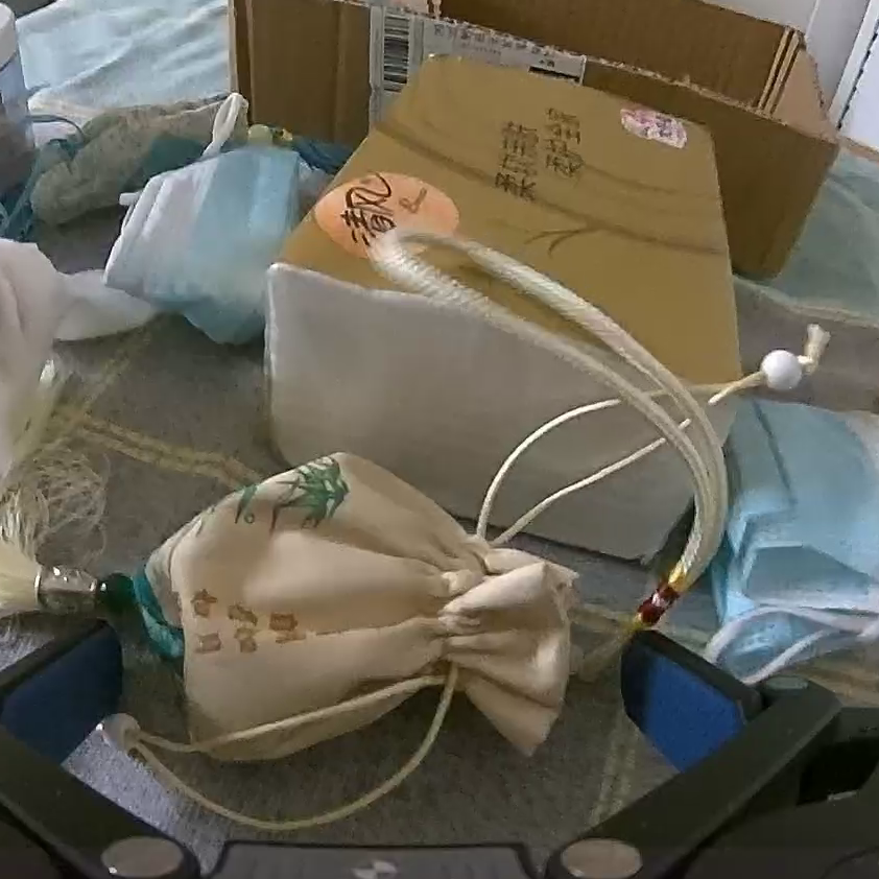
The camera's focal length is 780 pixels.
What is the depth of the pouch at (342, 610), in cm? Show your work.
True size ≈ 5.2 cm
Edges: (338, 453), (346, 733)
Size in pixels = √((346 − 338)² + (733 − 453)²) = 280 px
Distance = focal length × true size ÷ size in pixels = 780 × 5.2 ÷ 280 = 14.5 cm
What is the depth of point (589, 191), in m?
0.17
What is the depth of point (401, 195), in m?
0.16
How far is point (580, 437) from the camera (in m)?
0.15
